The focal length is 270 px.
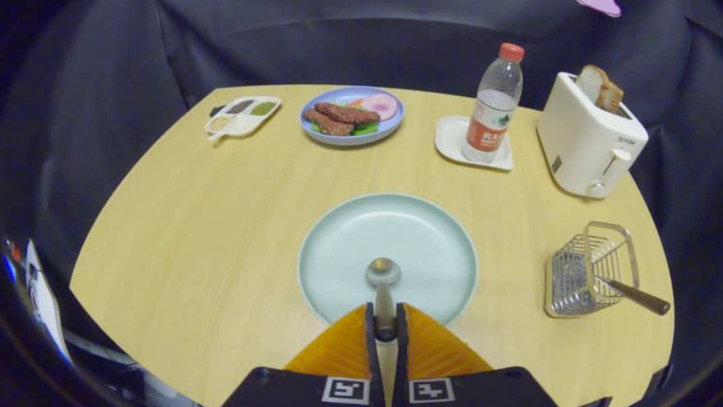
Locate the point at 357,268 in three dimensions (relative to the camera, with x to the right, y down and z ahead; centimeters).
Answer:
(-0.5, 8.6, 30.3)

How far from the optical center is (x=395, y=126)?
455 millimetres

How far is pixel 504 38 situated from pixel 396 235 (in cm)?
64.9

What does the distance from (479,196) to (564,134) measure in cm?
19.9

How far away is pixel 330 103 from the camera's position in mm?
501

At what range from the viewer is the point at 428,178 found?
39.9 cm

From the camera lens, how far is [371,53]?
0.634 metres

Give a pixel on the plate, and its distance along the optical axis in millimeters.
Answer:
(350, 253), 315 millimeters

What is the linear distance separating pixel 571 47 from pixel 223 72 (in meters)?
1.100

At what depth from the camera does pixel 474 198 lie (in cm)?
36.8

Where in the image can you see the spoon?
(383, 286)

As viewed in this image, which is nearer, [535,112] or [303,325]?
[303,325]

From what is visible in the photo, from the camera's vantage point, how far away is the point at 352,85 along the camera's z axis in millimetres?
729

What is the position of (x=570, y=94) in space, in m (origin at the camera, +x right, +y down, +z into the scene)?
(0.336, -0.203, 0.300)

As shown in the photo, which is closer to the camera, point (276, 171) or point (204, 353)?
point (204, 353)

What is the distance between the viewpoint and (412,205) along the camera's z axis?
33.8 cm

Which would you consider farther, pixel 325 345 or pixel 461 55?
pixel 461 55

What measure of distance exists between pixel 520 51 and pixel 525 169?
23.7 centimetres

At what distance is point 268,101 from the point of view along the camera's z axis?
55.5cm
